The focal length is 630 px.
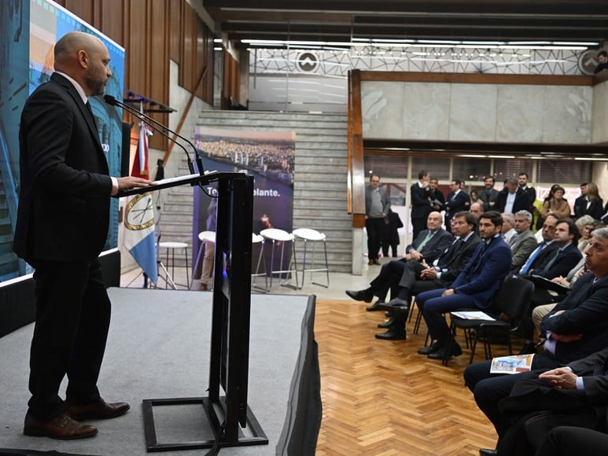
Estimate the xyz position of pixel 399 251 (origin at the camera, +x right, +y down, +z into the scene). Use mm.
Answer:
(2156, 539, 14254)

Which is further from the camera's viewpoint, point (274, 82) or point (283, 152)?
point (274, 82)

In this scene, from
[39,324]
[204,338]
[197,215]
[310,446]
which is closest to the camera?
[39,324]

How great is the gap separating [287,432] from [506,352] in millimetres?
3459

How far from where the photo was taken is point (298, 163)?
11.1 m

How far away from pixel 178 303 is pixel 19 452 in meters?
2.77

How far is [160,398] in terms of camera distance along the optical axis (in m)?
2.75

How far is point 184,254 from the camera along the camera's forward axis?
31.7 feet

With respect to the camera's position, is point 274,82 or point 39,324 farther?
point 274,82

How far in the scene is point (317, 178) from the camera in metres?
10.9

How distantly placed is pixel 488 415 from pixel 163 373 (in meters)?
1.61

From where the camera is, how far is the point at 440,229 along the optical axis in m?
7.12

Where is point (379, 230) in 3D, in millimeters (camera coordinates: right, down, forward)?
(1333, 48, 11201)

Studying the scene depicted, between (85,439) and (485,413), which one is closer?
(85,439)

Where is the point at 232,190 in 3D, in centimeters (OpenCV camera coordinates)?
(-25, -13, 221)

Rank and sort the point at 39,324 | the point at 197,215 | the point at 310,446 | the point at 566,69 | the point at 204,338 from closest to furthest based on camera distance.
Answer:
the point at 39,324
the point at 310,446
the point at 204,338
the point at 197,215
the point at 566,69

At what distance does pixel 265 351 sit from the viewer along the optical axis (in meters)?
3.64

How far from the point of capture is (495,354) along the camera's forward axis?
536 cm

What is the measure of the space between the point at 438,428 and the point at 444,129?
32.2ft

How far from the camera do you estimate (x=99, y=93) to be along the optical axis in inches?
91.9

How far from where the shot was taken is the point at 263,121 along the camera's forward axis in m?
12.0

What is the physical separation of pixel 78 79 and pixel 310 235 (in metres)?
6.24

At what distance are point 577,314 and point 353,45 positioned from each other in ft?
36.7
